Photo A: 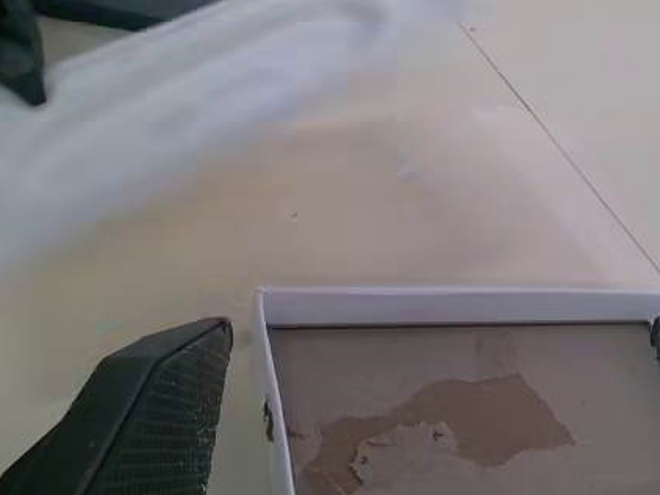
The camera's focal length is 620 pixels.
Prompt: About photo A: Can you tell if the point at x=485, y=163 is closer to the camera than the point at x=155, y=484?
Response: No.

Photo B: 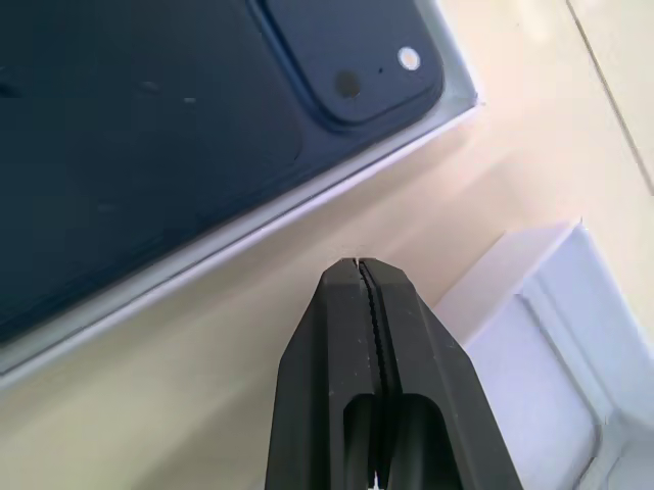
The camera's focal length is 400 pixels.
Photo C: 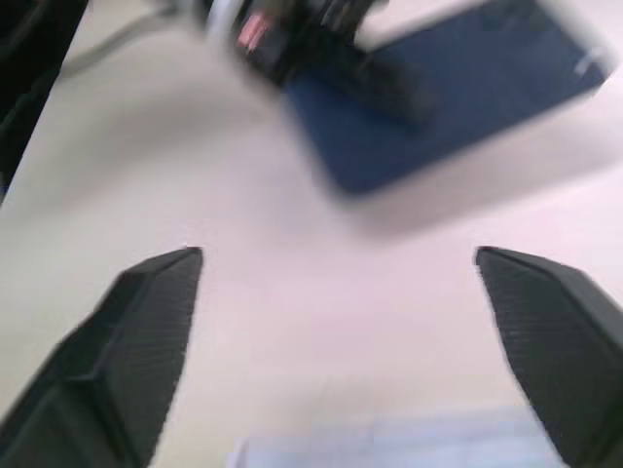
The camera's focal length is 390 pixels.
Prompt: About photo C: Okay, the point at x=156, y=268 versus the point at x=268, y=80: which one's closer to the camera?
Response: The point at x=156, y=268.

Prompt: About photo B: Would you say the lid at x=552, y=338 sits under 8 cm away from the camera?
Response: No.

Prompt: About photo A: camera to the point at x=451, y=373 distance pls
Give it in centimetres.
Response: 21.9 cm.

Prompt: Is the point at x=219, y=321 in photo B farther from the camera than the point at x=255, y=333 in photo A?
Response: No.

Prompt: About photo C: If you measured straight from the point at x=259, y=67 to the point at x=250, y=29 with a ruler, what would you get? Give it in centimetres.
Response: 1.7 cm.

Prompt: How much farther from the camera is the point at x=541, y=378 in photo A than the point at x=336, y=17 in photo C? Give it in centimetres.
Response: 5.1 cm.

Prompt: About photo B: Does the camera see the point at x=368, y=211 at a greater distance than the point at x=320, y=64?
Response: Yes.

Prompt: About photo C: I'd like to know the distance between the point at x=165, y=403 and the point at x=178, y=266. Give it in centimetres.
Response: 2.8 cm.

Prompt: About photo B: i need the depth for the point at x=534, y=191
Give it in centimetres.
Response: 16.1 cm.

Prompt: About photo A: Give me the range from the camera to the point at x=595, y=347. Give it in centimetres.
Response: 24.9 cm.

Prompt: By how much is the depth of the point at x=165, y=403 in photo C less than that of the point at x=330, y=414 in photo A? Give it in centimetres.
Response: 12.1 cm.

